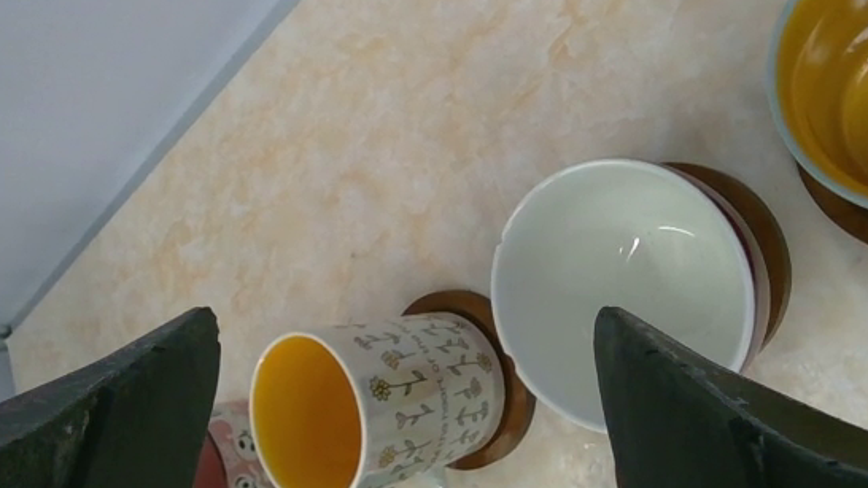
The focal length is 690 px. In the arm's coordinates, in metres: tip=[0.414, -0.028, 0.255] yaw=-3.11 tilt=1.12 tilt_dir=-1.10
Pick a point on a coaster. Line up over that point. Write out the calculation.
Coaster: pixel (465, 304)
Where the gripper would land: (738, 297)
Error right in the image ≈ -0.159 m
Error up in the image ≈ -0.007 m
Image right, in the arm's axes = (cos(yaw), sin(yaw)) = (cos(-3.11), sin(-3.11)) = (-1.000, -0.032)
Image up, in the arm's axes = (-sin(yaw), cos(yaw)) = (0.032, -1.000)
Move = error right × image right + error up × image up = -0.159 × (-1.000, -0.032) + (-0.007) × (0.032, -1.000) = (0.159, 0.012) m
New position = tip + move = (0.414, -0.028) + (0.159, 0.012) = (0.573, -0.016) m
Distance to move = √(0.159² + 0.012²) = 0.159 m
Lined up before moving (within 0.02 m)? 0.159 ≥ 0.02, so no
